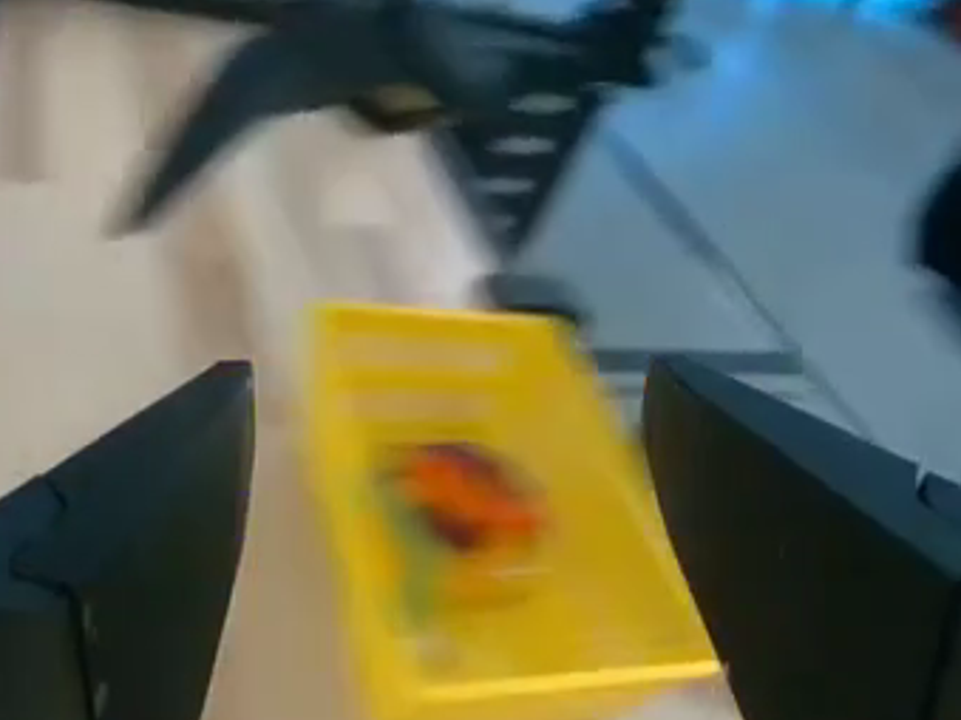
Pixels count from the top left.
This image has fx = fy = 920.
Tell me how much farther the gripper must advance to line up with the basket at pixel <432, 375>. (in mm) Approx. 237 millimetres.
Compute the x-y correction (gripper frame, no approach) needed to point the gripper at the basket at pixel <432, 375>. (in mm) Right: 11 millimetres / down: 125 millimetres.
